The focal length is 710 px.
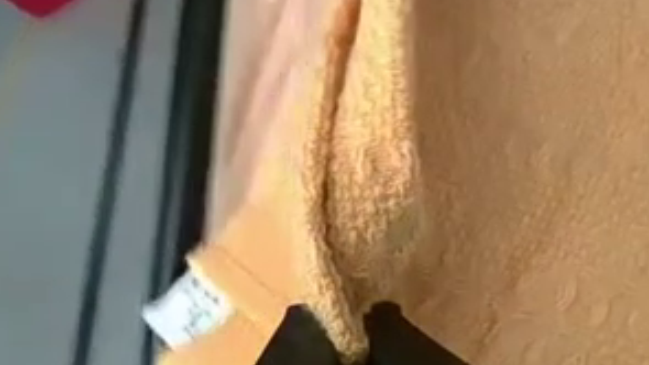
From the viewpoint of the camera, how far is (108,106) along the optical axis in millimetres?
1954

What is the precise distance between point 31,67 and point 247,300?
2304 millimetres

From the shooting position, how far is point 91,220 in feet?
5.919

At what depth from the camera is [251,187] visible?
35.0 cm

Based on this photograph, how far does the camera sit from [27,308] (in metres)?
1.835

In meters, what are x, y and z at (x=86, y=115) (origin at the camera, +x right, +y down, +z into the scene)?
(-0.688, -0.193, 2.016)

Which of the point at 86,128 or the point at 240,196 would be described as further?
the point at 86,128

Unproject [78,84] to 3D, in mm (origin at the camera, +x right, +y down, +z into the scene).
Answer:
(-747, -295, 2110)

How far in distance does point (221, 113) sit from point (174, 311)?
4.47 inches

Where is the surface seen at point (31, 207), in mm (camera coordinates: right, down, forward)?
(-857, 74, 2012)

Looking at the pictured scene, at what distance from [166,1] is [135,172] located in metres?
0.527

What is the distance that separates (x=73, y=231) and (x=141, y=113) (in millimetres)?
363

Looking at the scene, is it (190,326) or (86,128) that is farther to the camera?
(86,128)

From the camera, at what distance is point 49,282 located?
5.944 ft

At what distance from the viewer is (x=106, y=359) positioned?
1.561m

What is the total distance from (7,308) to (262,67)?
1.788 m

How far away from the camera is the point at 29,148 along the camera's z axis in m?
2.151

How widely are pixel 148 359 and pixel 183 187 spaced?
8.9 cm

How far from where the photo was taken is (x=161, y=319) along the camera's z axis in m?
0.334

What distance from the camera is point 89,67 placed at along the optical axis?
6.930 ft
